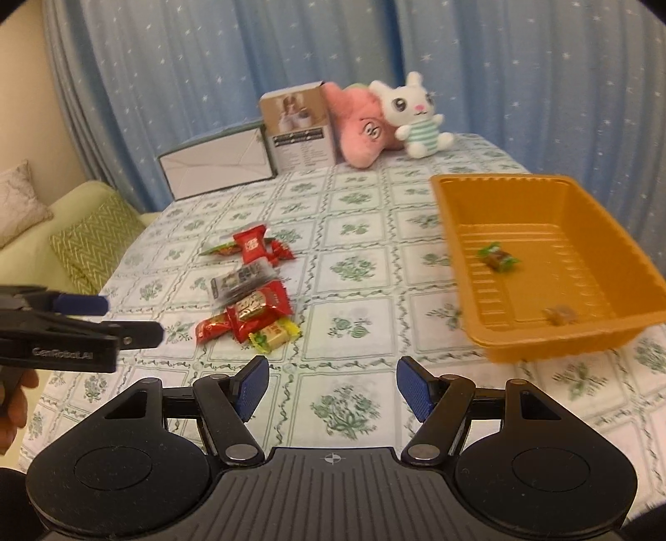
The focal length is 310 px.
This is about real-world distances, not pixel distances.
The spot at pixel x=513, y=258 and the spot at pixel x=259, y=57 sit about 0.94 meters from each other.
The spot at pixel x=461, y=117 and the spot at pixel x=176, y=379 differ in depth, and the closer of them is the spot at pixel x=176, y=379.
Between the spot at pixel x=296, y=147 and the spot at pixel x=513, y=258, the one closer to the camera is the spot at pixel x=513, y=258.
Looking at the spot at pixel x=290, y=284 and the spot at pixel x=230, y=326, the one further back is the spot at pixel x=290, y=284.
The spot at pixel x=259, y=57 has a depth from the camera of 0.77 meters.
